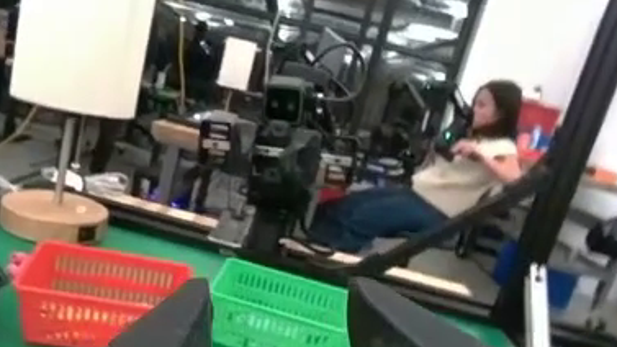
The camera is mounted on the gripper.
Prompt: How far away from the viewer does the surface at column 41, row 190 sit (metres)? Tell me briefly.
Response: The depth of the surface at column 41, row 190 is 0.685 metres.

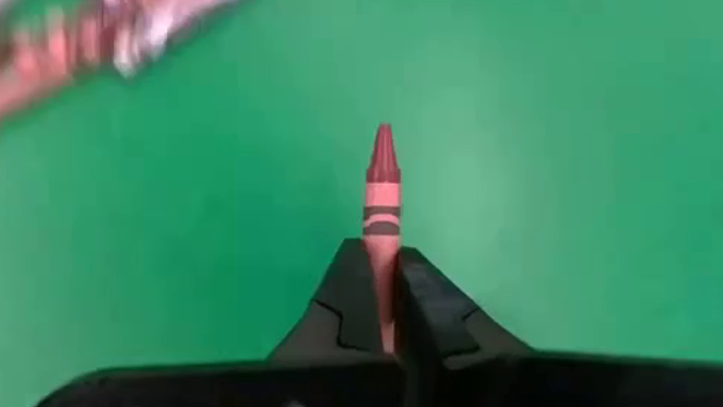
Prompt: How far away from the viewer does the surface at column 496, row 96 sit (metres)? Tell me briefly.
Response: The depth of the surface at column 496, row 96 is 0.165 metres.

